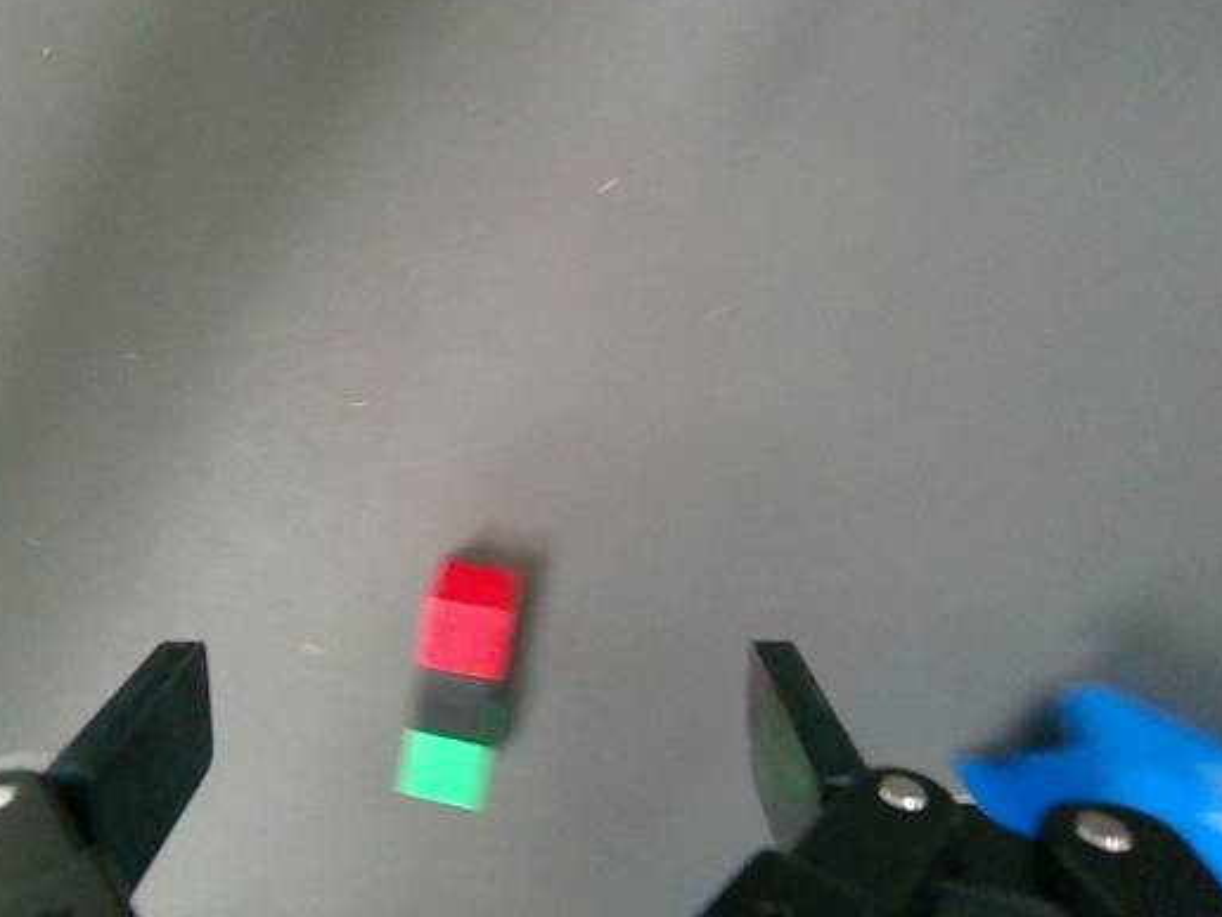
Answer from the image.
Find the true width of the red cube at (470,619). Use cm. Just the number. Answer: 4.1
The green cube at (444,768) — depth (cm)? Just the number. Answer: 42.0
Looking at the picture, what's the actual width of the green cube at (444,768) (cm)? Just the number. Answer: 4.1
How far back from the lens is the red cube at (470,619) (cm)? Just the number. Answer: 39.9
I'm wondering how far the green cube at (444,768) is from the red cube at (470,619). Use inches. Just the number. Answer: 3.1
